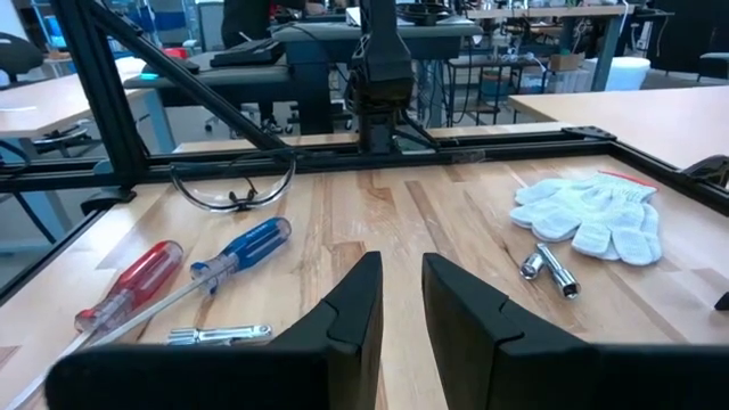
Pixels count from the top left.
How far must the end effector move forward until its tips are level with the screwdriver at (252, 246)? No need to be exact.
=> 21 cm ahead.
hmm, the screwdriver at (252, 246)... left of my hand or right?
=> Pretty sure it's left.
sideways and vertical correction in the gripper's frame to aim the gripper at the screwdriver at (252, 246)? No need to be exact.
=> It's 12 cm to the left and 10 cm down.
